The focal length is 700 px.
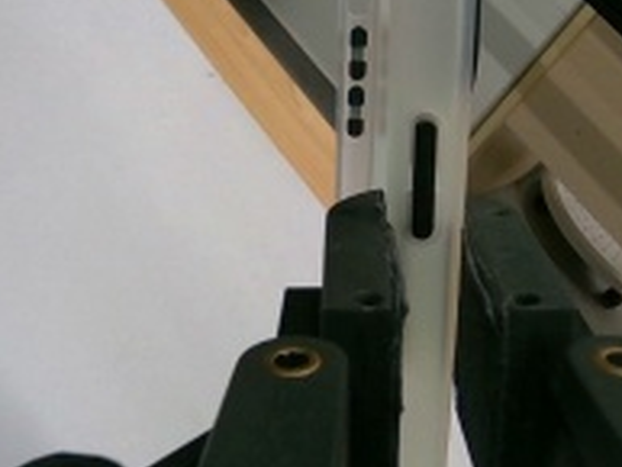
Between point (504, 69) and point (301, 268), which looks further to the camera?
point (504, 69)

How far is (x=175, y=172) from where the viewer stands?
396 millimetres

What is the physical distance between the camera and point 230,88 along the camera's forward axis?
1.559ft

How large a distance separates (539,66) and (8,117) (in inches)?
47.16

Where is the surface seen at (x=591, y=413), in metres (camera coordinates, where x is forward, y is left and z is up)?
(0.065, -0.026, -0.017)

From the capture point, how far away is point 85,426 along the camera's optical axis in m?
0.276

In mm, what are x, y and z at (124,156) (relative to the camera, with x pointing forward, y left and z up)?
(383, 100, 42)

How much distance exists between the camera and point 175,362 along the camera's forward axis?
315 mm

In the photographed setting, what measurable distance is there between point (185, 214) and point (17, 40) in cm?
14.1

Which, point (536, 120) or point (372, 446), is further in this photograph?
point (536, 120)

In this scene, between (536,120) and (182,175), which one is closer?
(182,175)

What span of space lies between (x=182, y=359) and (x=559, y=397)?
26.2 cm

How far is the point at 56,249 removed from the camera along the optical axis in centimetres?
32.4

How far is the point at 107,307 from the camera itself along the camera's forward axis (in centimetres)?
31.7

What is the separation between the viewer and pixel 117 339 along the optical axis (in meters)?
0.309

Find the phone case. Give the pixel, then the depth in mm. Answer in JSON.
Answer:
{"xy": [410, 17], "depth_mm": 80}

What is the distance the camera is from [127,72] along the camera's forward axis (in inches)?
17.00

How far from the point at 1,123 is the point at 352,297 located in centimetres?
32.4
